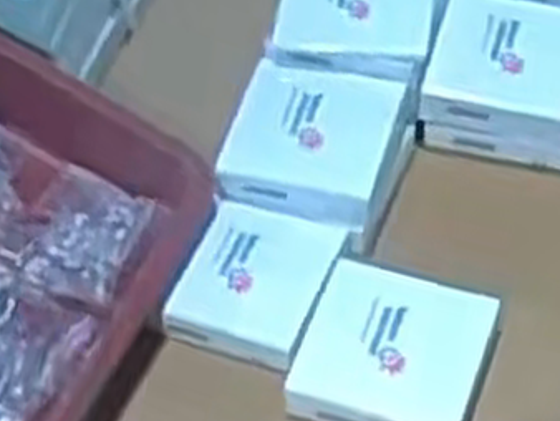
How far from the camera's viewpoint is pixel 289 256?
682 mm

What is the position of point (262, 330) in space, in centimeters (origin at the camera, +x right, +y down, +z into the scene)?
(-0.9, 6.0, 65.4)

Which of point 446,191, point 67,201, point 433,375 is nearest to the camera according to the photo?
point 433,375

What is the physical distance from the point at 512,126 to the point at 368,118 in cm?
8.2

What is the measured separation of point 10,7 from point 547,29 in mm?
292

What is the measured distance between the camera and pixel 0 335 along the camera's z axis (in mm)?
654

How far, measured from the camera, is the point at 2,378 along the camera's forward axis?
64.5 cm

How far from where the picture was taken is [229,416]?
0.66 meters

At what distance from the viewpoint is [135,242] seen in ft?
2.27

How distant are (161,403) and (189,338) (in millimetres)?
36

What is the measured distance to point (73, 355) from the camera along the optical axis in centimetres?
66.4

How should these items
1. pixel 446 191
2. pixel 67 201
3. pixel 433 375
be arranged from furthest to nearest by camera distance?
pixel 446 191
pixel 67 201
pixel 433 375

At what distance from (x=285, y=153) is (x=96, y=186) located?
0.10m

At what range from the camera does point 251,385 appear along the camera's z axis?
0.66m

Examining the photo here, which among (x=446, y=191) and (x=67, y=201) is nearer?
(x=67, y=201)

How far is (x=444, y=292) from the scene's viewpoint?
0.65 meters

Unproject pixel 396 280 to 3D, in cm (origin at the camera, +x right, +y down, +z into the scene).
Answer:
(5.8, 3.5, 66.0)

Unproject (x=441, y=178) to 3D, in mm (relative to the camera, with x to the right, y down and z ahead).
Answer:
(95, -19, 783)

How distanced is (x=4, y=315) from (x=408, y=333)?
202mm

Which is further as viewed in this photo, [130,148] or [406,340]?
[130,148]

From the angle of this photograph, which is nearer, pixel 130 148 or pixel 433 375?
pixel 433 375

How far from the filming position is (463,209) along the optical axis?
78.0 centimetres

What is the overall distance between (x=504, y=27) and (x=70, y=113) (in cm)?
24.3
